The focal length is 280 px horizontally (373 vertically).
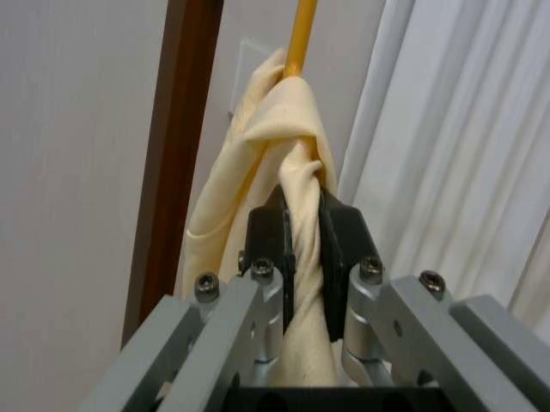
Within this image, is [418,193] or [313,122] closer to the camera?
[313,122]

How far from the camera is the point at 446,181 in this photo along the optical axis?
0.512 m

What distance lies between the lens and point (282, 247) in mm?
98

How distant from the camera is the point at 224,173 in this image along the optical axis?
144 millimetres

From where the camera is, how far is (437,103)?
512 millimetres

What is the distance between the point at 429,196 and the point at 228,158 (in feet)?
1.595

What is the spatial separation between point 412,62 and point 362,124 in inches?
4.80

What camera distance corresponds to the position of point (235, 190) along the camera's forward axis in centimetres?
14.7

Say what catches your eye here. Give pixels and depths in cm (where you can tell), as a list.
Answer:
- dark brown wooden rack post (177,154)
- cream cloth garment (287,172): 12.3 cm

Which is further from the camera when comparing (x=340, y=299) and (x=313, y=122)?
(x=313, y=122)

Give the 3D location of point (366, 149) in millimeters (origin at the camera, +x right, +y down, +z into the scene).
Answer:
(198, -89, 590)

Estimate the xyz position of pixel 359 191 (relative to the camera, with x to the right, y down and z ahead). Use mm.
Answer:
(185, -23, 596)

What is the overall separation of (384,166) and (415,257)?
5.66 inches

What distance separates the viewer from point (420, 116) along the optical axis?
519mm

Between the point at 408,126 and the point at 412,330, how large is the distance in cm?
53.0

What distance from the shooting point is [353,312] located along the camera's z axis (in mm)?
92

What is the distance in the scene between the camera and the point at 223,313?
2.87 inches

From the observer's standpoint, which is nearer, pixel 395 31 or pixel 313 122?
pixel 313 122
